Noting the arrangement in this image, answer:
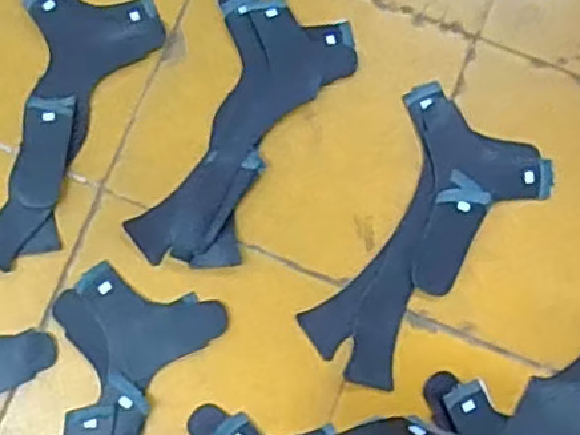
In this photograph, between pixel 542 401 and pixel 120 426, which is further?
pixel 120 426

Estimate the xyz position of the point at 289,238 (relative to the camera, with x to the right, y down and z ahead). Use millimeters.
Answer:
(-1, 14, 542)

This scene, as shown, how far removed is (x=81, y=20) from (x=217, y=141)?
0.130 meters

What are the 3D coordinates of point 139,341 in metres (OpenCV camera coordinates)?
(-0.100, 0.082, 0.527)

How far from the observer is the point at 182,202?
53.8cm

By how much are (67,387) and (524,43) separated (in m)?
0.395

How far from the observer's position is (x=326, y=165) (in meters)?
0.553

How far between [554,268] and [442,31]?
0.181 metres

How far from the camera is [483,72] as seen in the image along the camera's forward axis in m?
0.570

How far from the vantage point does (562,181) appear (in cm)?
55.9

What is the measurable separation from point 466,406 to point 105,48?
342mm

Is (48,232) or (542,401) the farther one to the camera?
(48,232)

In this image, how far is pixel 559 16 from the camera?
1.911 ft

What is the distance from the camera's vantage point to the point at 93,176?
0.541 meters

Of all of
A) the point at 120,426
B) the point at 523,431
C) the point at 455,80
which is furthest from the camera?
the point at 455,80

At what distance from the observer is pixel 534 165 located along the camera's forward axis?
557 millimetres

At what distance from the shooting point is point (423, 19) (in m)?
0.573

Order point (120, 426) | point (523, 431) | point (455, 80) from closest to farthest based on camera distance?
point (523, 431)
point (120, 426)
point (455, 80)

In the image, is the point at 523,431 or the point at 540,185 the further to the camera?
the point at 540,185

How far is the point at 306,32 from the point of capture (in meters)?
0.565

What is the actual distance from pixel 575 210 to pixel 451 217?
85 mm

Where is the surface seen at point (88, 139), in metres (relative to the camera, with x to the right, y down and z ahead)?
(-0.138, -0.054, 0.544)

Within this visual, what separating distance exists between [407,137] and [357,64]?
0.062m
